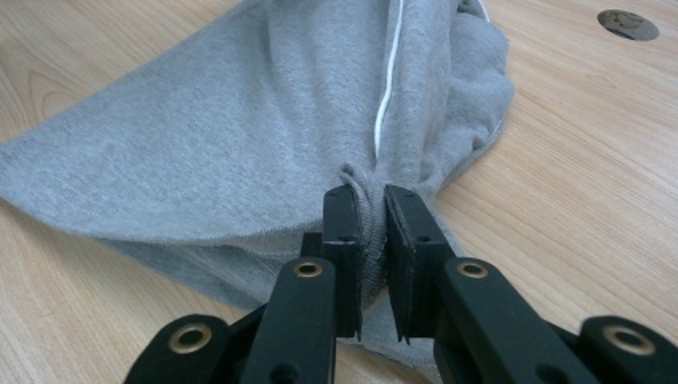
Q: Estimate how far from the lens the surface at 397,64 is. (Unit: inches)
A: ~6.5 in
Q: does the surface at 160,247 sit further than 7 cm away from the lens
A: Yep
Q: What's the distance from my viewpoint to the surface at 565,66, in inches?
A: ~10.4 in
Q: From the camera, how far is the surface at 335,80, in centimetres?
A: ~18.3 cm
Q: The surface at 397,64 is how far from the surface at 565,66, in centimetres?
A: ~18.0 cm
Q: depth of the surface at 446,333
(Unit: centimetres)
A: ~6.9 cm
